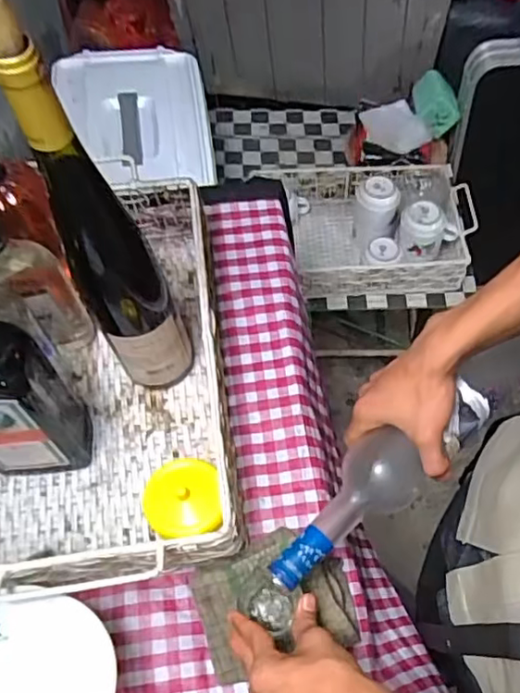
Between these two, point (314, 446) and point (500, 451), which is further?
point (314, 446)

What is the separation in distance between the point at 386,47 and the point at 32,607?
1.241 meters

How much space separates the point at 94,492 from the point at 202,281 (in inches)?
9.23

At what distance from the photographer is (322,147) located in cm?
133.7

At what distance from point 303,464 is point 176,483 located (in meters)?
0.126

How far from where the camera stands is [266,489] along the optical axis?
1.897 feet

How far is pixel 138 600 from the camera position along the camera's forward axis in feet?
1.744

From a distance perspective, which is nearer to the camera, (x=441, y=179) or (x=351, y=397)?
(x=441, y=179)

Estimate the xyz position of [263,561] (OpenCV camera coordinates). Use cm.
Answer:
(0.2, 19.9, 51.7)

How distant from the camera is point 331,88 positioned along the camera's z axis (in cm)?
139.7

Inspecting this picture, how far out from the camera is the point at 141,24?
1.406m

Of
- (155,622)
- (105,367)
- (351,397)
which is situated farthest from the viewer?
(351,397)

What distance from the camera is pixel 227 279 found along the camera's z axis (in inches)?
28.36

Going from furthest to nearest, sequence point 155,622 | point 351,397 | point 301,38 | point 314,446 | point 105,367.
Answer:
point 351,397 > point 301,38 > point 105,367 > point 314,446 > point 155,622

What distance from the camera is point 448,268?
1.071m

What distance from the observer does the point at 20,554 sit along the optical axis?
56.5cm

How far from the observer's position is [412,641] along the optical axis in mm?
547

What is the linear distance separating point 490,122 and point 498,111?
0.90 inches

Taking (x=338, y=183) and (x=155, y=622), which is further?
(x=338, y=183)

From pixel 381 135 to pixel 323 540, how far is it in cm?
94.4

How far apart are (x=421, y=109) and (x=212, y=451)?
3.065ft

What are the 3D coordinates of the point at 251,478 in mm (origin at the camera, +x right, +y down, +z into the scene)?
(-8, 137, 584)

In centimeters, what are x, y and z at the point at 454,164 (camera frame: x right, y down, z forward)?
(40.8, -36.1, 127.3)
